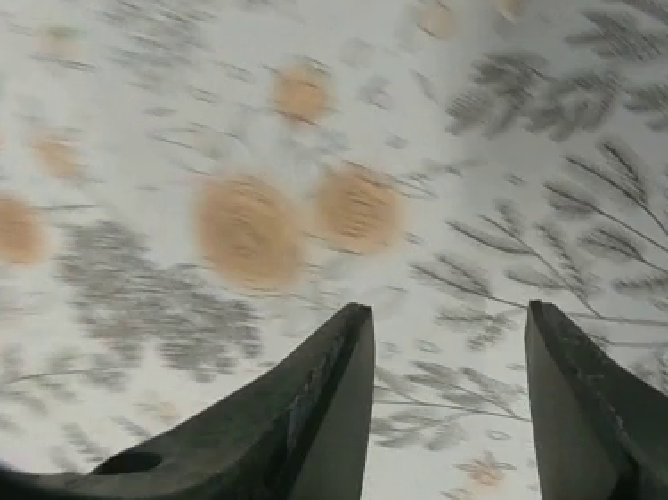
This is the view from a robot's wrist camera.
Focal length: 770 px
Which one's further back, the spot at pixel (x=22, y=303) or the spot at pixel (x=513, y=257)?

The spot at pixel (x=22, y=303).

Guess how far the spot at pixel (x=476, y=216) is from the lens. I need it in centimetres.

22.0 cm.

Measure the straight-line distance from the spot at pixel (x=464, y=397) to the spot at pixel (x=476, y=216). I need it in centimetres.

6.3 cm.

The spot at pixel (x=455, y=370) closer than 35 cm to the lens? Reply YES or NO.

YES.

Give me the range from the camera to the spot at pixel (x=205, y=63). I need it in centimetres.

24.2 cm.

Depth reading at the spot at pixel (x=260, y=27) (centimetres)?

22.8 cm.

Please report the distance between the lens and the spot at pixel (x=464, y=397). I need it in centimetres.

24.6 cm.

